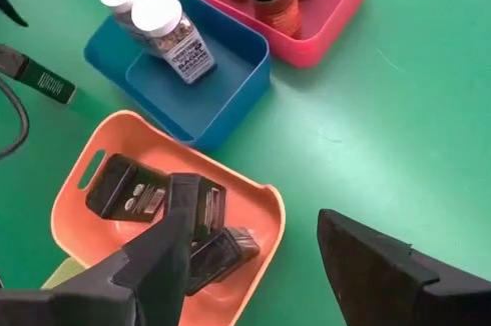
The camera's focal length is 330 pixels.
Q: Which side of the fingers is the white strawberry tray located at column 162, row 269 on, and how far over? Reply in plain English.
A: I don't see any white strawberry tray in this image.
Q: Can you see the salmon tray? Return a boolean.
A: true
